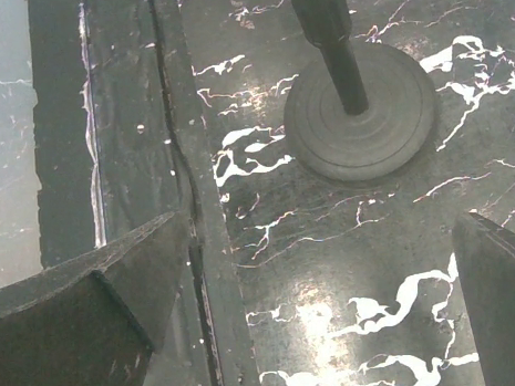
[request] Which is closest to the gripper fingers — the black pole seen at column 319, row 3 or the round-based mic stand seen at column 361, row 97?
[reply] The jaws are nearer to one of the black pole seen at column 319, row 3 and the round-based mic stand seen at column 361, row 97, namely the black pole.
[request] How far ahead along the tool axis is the black round-base stand seen at column 352, row 147 from the TCP?
[reply] The along-axis distance from the fingertips to the black round-base stand seen at column 352, row 147 works out to 13.3 centimetres.
[request] Give the horizontal offset in the image from the fingertips to the black round-base stand seen at column 352, row 147.
[reply] Measured left/right from the fingertips, the black round-base stand seen at column 352, row 147 sits 2.2 centimetres right.
